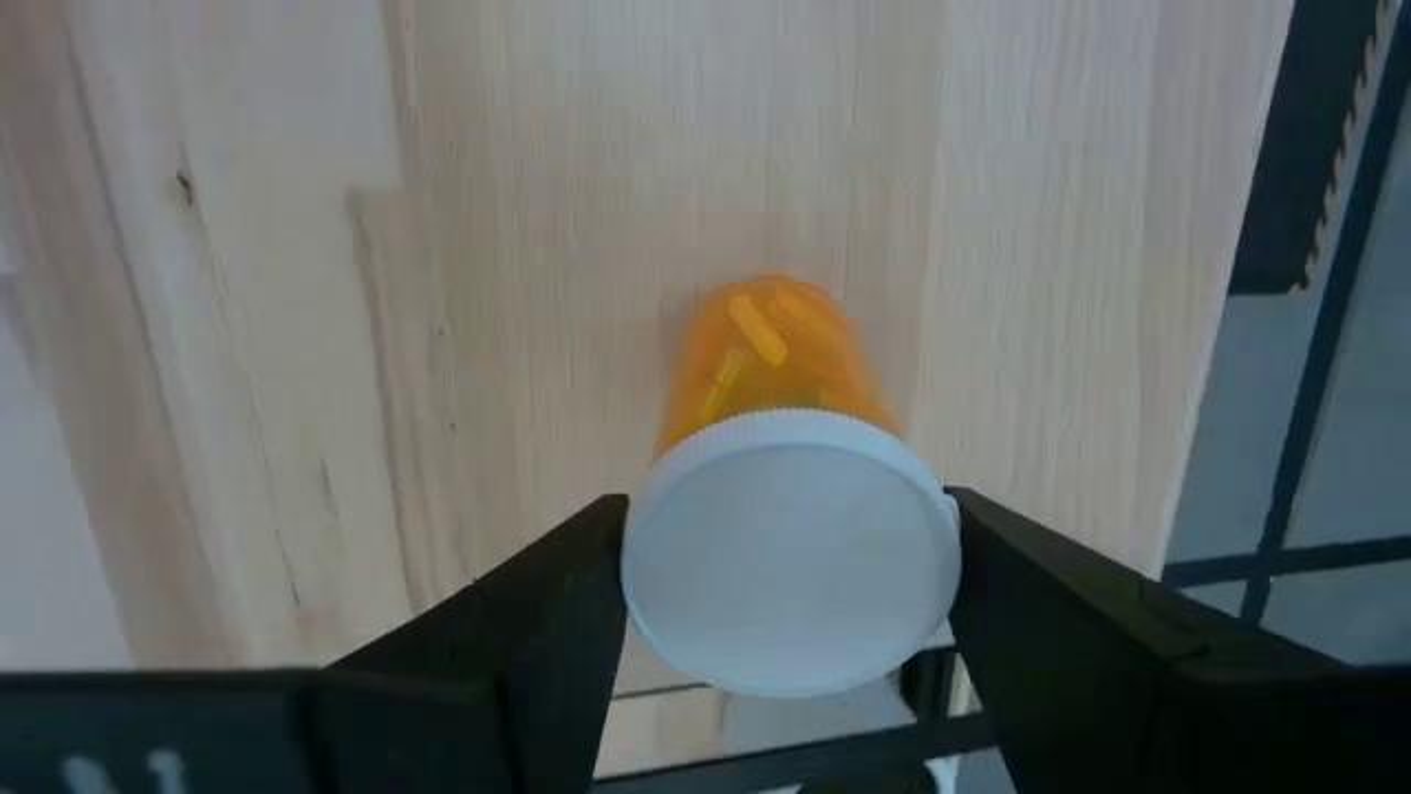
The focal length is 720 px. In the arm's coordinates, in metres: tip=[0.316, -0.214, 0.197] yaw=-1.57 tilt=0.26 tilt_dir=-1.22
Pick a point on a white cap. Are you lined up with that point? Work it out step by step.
White cap: at (790, 543)
Spot straight below the gripper: (781, 520)
Offset right in the image ~ -0.005 m
Offset up in the image ~ 0.006 m (as if seen from straight overhead; perspective puts the point's pixel below the landing spot)
Image right, in the arm's axes = (cos(yaw), sin(yaw)) = (cos(-1.57), sin(-1.57)) = (0.001, -1.000)
Image up, in the arm's axes = (-sin(yaw), cos(yaw)) = (1.000, 0.001)
Move = offset right * image right + offset up * image up = -0.005 * (0.001, -1.000) + 0.006 * (1.000, 0.001) = (0.006, 0.005) m
Goal = tip + move = (0.316, -0.214) + (0.006, 0.005) = (0.322, -0.209) m
Distance to move = sqrt(0.006**2 + 0.005**2) = 0.008 m
Lined up (within 0.02 m)? 0.008 < 0.02, so yes
